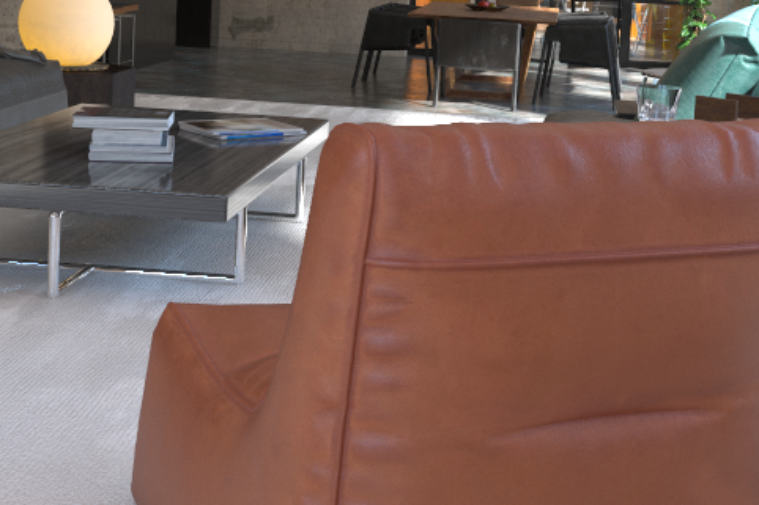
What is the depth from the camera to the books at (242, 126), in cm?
449.1
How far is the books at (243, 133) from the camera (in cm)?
449.2
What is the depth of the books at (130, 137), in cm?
397.7
